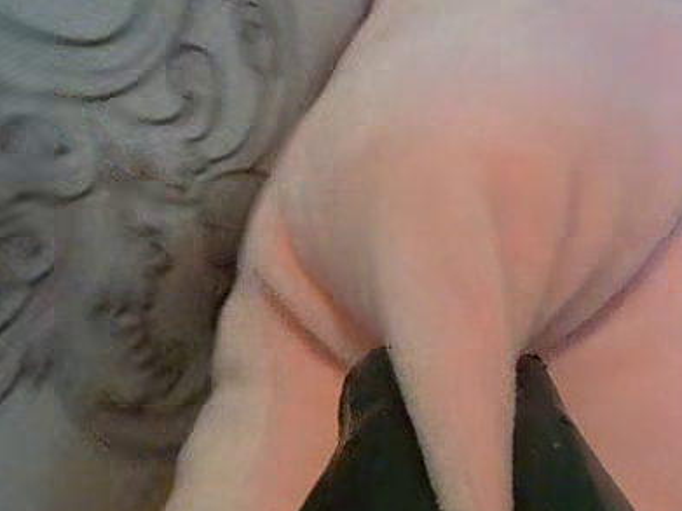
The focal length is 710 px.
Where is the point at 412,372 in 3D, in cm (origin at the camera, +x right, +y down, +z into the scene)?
(0.7, 1.2, 7.0)

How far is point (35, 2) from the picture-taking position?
168mm

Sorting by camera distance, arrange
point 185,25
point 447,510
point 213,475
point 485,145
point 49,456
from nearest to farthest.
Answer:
point 447,510, point 485,145, point 213,475, point 49,456, point 185,25

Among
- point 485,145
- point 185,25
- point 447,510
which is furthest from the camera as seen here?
point 185,25

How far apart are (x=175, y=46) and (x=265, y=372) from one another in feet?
0.388

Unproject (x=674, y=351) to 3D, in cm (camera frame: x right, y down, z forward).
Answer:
(5.1, 1.5, 10.6)

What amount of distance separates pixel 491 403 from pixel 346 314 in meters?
0.037

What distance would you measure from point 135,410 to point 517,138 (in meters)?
0.134

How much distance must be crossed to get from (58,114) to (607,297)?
12.9cm

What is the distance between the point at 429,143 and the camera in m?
0.092

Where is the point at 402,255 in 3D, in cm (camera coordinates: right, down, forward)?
(0.7, 0.0, 8.0)

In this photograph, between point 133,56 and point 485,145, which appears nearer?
point 485,145

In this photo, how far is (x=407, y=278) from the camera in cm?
7.7

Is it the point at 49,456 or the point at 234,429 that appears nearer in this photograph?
the point at 234,429

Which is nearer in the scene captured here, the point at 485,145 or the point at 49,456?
the point at 485,145

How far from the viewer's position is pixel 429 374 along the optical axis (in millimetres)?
69

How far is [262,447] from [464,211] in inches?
2.07

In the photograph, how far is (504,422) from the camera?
6.7 cm

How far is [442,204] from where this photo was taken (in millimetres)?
84

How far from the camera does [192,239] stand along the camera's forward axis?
0.681ft

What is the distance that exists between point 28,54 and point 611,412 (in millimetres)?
141

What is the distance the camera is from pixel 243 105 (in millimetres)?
232

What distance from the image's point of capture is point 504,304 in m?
0.078
